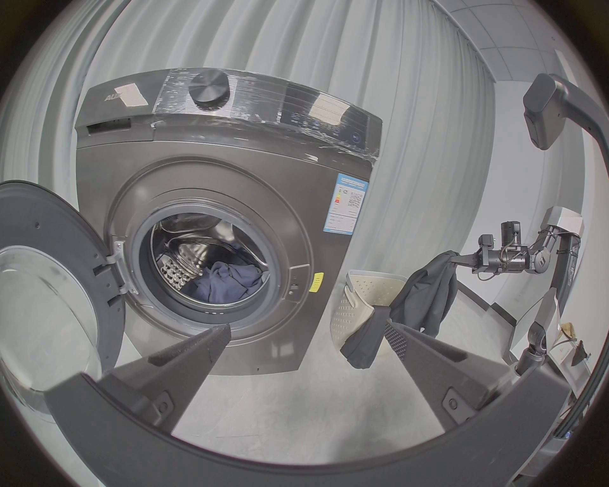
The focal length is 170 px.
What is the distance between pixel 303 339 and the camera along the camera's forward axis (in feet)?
1.503

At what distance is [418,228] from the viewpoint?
45.61 inches

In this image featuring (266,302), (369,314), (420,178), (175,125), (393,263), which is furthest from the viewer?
(393,263)

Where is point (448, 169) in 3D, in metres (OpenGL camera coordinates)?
(1.202, 0.601, -1.016)

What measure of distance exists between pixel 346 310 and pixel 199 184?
2.195 ft

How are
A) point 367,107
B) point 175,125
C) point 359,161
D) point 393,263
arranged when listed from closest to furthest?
point 175,125 < point 359,161 < point 367,107 < point 393,263

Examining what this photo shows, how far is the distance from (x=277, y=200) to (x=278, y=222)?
4.1 cm

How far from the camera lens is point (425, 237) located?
48.59 inches

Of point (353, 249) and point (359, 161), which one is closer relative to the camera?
point (359, 161)

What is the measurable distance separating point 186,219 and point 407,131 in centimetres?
126.1

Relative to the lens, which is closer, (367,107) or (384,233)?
(367,107)

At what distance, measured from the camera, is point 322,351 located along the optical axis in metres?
0.679

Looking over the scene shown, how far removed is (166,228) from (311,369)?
0.794 m

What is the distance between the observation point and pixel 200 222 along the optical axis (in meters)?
0.515

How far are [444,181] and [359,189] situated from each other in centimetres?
136.2

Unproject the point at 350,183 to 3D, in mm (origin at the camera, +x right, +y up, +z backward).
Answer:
(85, 107, -282)

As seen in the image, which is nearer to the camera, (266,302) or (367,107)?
(266,302)

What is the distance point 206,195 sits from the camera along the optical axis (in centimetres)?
24.1

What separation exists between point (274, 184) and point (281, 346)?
0.456m

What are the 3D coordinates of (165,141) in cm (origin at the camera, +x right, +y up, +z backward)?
(-20.5, 15.0, -17.5)

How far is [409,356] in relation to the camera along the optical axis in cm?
6.3

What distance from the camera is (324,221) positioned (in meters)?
0.305

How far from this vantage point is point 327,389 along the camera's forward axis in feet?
1.671
